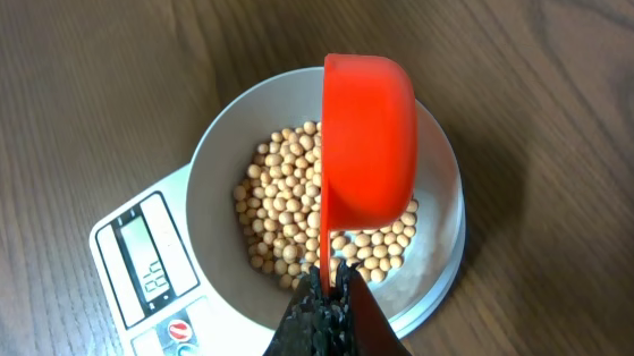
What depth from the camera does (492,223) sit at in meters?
0.22

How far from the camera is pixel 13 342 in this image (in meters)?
0.24

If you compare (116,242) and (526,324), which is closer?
(526,324)

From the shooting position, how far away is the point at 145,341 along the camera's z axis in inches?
8.55

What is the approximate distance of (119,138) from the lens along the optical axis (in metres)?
0.28

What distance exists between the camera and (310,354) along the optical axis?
0.06 m

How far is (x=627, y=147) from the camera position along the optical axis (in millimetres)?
225

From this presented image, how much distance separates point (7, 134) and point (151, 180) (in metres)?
0.14

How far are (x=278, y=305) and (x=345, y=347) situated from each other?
109mm

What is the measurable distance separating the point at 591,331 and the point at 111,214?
296 mm

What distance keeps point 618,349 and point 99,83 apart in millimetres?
391

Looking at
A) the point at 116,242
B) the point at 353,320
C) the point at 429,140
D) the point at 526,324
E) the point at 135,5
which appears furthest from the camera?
the point at 135,5

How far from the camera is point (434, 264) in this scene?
0.496ft

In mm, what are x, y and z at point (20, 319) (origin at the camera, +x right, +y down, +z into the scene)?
(-199, 95, 249)

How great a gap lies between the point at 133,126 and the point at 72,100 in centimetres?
6.3

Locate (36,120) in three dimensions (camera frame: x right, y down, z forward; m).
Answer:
(-0.224, -0.046, 0.293)

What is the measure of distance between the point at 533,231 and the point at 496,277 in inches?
1.42

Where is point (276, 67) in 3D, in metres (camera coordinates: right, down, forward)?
(-0.031, -0.083, 0.276)

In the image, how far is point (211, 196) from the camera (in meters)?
0.18

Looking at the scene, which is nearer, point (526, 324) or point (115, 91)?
point (526, 324)

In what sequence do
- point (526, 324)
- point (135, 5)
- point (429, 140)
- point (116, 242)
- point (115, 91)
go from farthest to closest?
point (135, 5), point (115, 91), point (116, 242), point (526, 324), point (429, 140)

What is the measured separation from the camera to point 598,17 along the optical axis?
25.1 cm

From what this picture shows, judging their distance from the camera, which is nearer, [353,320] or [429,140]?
[353,320]
